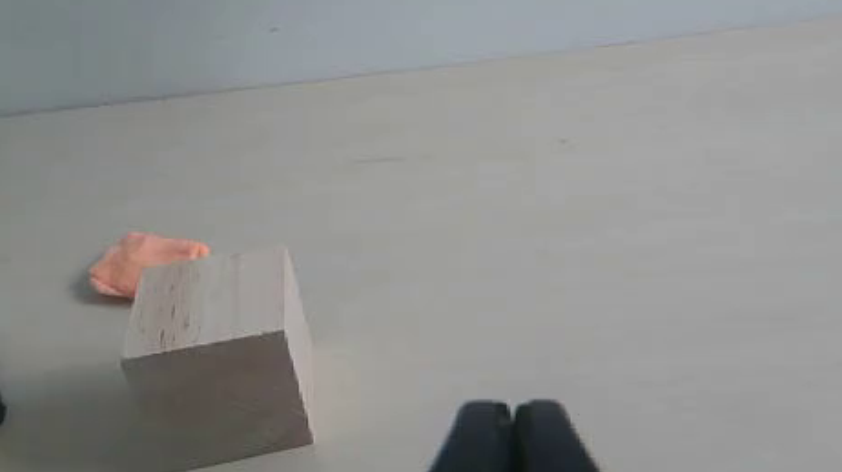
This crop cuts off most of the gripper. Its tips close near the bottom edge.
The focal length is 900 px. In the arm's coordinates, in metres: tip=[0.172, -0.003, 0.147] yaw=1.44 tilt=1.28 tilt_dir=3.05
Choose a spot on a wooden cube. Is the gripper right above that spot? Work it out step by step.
Wooden cube: at (221, 356)
Going straight down, the gripper lands: below the image
Error right in the image ~ -0.116 m
Error up in the image ~ 0.157 m
Image right, in the arm's axes = (cos(yaw), sin(yaw)) = (cos(1.44), sin(1.44)) = (0.130, 0.991)
Image up, in the arm's axes = (-sin(yaw), cos(yaw)) = (-0.991, 0.130)
Move = error right * image right + error up * image up = -0.116 * (0.130, 0.991) + 0.157 * (-0.991, 0.130) = (-0.171, -0.095) m
New position = tip + move = (0.172, -0.003) + (-0.171, -0.095) = (0.001, -0.098) m
Distance to move = sqrt((-0.171)**2 + (-0.095)**2) = 0.196 m
Lined up (within 0.02 m)? 0.196 >= 0.02, so no
